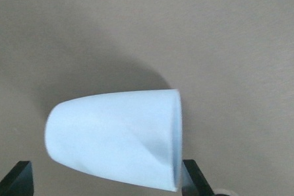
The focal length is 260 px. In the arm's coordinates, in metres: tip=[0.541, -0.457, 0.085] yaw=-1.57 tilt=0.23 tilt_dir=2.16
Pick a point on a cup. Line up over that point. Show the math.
Cup: at (115, 140)
Where the gripper would land: (113, 163)
Offset right in the picture ≈ 0.001 m
Offset up in the picture ≈ 0.017 m
Picture right, in the arm's axes = (cos(yaw), sin(yaw)) = (cos(-1.57), sin(-1.57)) = (0.001, -1.000)
Picture up, in the arm's axes = (-sin(yaw), cos(yaw)) = (1.000, 0.001)
Move = offset right × picture right + offset up × picture up = 0.001 × (0.001, -1.000) + 0.017 × (1.000, 0.001) = (0.017, -0.001) m
Goal = tip + move = (0.541, -0.457) + (0.017, -0.001) = (0.558, -0.458) m
Distance to move = √(0.017² + (-0.001)²) = 0.017 m
Already lined up (within 0.02 m)? 0.017 < 0.02, so yes
